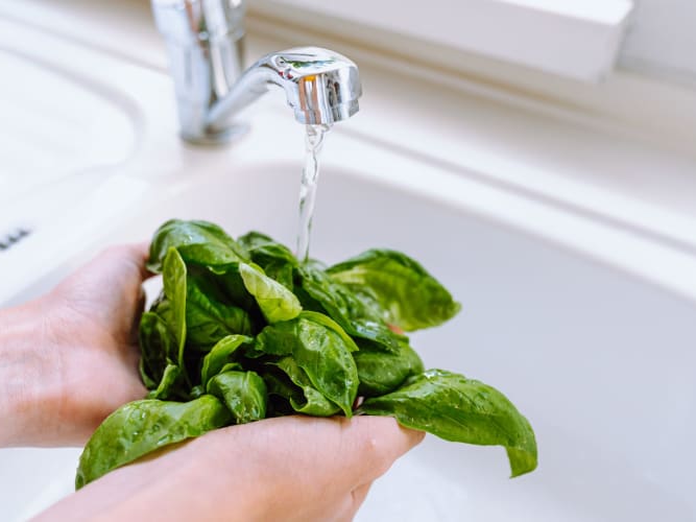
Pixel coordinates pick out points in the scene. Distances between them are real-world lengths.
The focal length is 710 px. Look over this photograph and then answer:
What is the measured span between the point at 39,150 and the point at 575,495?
2.01 feet

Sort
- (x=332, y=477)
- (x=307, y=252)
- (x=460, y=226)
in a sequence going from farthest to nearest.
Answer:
1. (x=460, y=226)
2. (x=307, y=252)
3. (x=332, y=477)

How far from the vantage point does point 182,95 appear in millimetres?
671

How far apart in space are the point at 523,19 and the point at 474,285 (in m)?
0.25

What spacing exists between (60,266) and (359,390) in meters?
0.28

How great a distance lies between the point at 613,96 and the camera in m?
0.72

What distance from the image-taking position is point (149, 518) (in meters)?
0.34

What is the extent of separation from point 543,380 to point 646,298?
0.13 m

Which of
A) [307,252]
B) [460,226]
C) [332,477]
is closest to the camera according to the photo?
[332,477]

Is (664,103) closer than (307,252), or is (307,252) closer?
(307,252)

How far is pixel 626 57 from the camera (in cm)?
71

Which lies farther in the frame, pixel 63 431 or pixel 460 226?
pixel 460 226

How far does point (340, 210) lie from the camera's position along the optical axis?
711mm

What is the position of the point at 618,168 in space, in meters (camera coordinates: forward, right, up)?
(0.69, 0.26, 0.09)

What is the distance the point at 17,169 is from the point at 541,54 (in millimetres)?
512

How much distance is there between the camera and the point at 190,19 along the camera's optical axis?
60 cm

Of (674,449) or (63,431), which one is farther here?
(674,449)

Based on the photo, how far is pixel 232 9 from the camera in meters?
0.62

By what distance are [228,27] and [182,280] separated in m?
0.29

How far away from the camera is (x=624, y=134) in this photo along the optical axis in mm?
727

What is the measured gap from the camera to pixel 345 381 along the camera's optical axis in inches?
15.8

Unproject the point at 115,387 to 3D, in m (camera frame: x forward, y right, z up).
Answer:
(0.49, -0.16, -0.09)

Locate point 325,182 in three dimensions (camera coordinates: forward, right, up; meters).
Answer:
(0.70, -0.02, 0.08)
